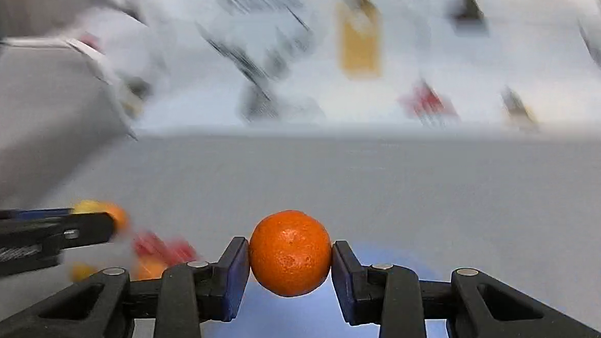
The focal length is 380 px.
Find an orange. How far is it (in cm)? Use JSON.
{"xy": [290, 245], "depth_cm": 13.1}
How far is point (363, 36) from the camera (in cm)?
56.1
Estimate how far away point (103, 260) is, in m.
0.36
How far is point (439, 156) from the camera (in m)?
0.44
